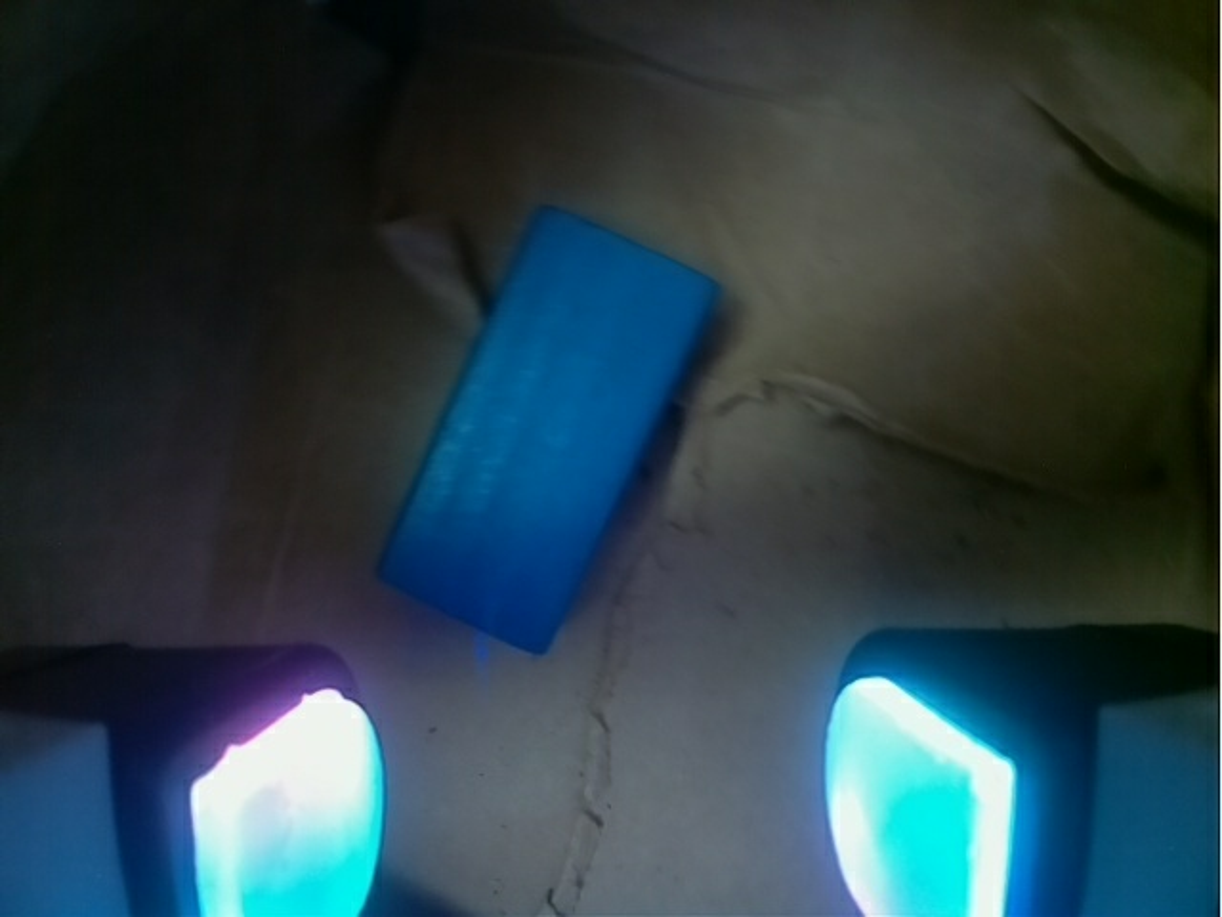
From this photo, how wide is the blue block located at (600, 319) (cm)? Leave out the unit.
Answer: 3.0
